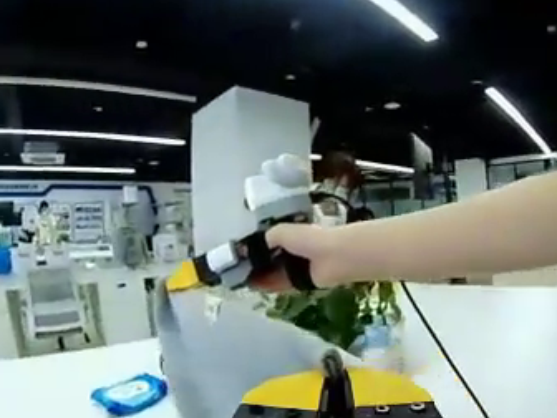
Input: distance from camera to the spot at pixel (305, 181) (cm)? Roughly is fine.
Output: The spot at pixel (305, 181) sits about 38cm away.
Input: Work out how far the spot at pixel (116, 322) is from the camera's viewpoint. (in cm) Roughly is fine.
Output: I'd say 254cm.
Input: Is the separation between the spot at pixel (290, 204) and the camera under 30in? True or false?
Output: true
